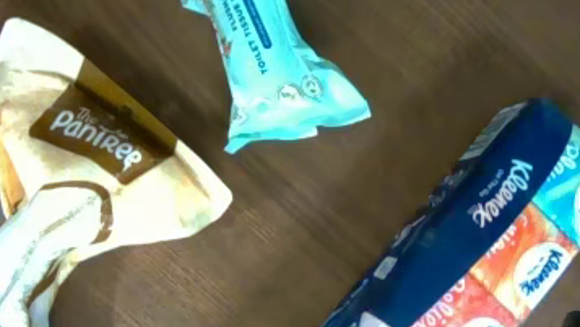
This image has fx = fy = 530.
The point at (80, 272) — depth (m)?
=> about 0.307 metres
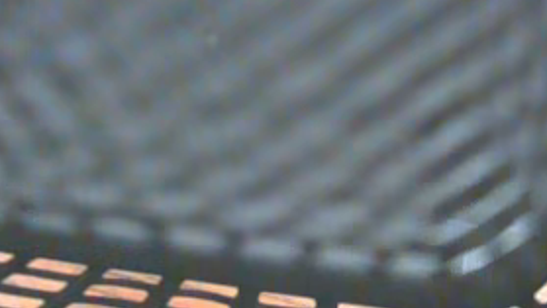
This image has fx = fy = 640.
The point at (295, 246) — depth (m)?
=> about 0.313 metres
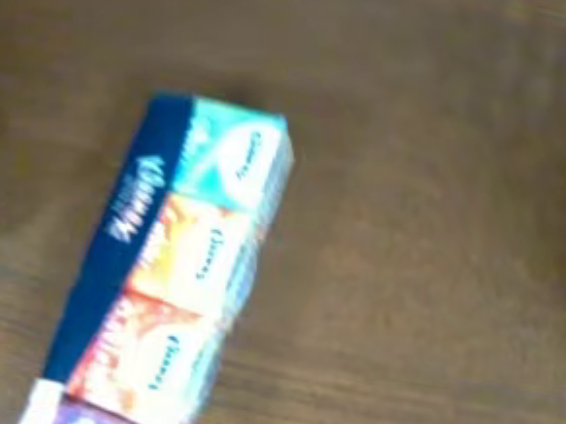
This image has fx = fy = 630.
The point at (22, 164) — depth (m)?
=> about 0.393 metres
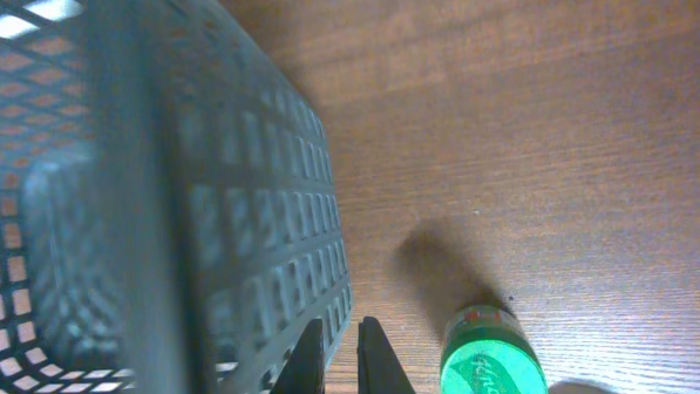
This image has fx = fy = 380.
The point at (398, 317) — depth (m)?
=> about 0.342 metres
